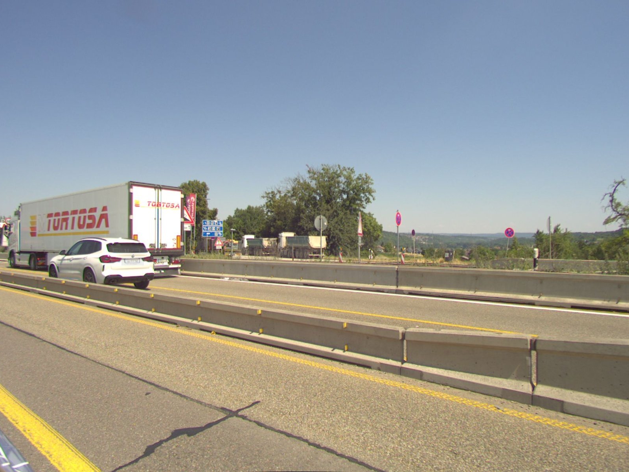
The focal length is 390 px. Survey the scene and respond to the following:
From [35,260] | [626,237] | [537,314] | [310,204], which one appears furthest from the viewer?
[310,204]

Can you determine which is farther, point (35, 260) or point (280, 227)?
point (280, 227)

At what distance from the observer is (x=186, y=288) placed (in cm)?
1391

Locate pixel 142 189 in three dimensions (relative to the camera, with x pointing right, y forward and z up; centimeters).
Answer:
(-696, 1558, 183)

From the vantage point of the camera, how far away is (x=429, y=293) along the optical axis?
11.4m

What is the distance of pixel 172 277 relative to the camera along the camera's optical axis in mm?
11655

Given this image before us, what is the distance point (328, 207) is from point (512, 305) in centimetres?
5515

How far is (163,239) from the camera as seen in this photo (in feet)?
53.1

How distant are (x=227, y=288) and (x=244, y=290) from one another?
1.26 meters

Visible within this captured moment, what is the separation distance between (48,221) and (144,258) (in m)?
14.0

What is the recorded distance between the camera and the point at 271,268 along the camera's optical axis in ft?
49.7

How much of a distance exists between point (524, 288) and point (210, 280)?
1262 cm

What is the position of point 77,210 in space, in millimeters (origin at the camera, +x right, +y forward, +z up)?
(-11637, 18798, 1206)

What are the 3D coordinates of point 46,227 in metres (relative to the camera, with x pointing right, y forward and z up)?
(-14.83, 21.15, 0.43)

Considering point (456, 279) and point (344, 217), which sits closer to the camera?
point (456, 279)

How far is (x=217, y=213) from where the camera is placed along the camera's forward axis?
189ft

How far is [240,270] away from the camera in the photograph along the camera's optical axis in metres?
16.3

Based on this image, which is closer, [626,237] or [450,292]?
[450,292]

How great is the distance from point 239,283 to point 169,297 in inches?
183

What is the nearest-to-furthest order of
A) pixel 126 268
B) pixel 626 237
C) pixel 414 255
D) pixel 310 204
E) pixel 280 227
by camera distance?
pixel 126 268, pixel 414 255, pixel 626 237, pixel 310 204, pixel 280 227

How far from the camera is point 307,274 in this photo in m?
14.1

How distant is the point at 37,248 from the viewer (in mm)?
21956

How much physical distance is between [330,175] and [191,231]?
4748 centimetres
